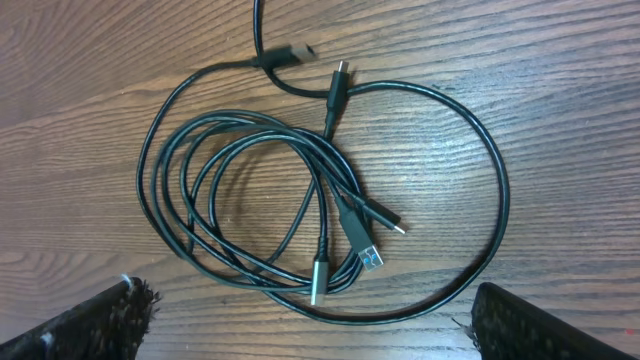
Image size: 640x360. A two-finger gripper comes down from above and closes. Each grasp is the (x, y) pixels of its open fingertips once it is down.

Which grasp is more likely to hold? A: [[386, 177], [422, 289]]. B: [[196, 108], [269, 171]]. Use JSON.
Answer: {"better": "B", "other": "slips"}

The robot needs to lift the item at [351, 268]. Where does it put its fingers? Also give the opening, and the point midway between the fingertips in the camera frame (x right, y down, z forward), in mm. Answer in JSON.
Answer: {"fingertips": [[251, 230], [258, 294]], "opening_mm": 49, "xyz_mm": [-48, 64, 248]}

